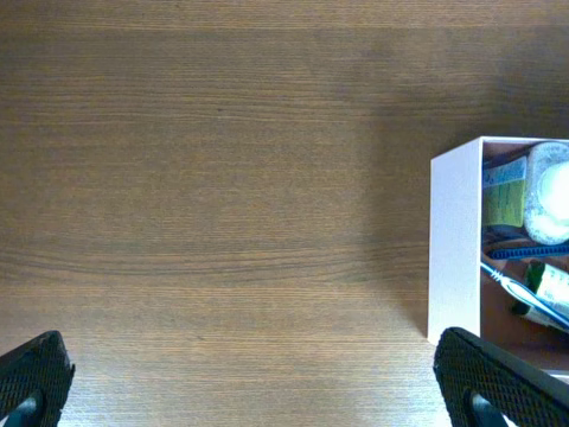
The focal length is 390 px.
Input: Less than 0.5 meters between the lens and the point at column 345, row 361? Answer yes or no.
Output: yes
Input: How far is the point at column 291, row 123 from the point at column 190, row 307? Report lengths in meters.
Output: 0.222 meters
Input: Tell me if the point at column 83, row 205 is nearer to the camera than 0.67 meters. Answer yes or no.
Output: yes
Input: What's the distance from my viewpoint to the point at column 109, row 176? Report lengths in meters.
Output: 0.404 meters
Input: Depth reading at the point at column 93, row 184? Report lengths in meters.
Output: 0.402 meters
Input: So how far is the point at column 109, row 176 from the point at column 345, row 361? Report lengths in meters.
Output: 0.316 meters
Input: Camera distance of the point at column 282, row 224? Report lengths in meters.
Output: 0.407 meters
